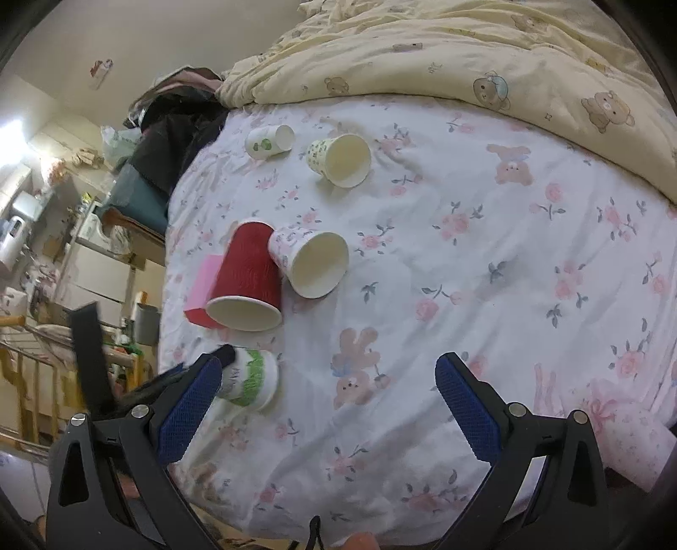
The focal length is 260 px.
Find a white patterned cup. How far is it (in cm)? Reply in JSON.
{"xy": [313, 258], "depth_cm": 26.0}
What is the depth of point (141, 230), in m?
0.548
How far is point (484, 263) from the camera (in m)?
0.197
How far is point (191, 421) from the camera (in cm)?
7.7
